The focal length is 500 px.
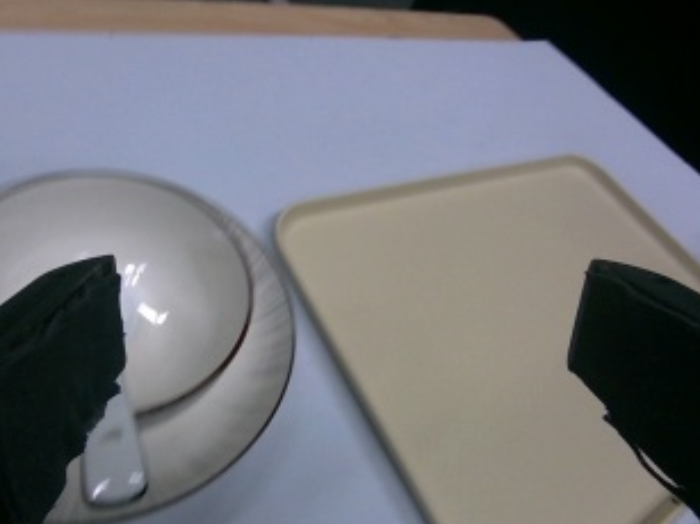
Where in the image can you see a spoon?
[117,461]

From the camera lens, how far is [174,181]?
0.319m

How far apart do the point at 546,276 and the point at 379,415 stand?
0.672 feet

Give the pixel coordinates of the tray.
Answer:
(489,331)

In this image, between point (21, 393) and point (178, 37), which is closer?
point (21, 393)

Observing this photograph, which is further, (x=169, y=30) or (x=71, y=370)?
(x=169, y=30)

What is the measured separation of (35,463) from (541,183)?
0.487 m

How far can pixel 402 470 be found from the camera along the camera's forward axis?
25.4 centimetres

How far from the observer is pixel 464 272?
369 millimetres

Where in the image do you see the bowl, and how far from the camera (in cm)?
(44, 231), 20.1 cm

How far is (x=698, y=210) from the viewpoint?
0.573m

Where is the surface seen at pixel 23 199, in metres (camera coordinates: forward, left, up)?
(0.194, 0.136, 0.026)

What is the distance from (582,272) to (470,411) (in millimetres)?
190

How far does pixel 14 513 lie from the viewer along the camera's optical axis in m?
0.059

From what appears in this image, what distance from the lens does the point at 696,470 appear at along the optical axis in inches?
2.88

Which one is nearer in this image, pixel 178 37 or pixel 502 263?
pixel 502 263

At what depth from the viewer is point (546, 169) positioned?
19.66 inches

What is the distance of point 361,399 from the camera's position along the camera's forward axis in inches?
10.62

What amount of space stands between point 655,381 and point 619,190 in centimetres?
49.4

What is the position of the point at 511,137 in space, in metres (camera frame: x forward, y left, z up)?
(0.525, -0.164, 0.128)

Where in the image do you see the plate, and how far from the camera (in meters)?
[256, 365], 0.239 meters
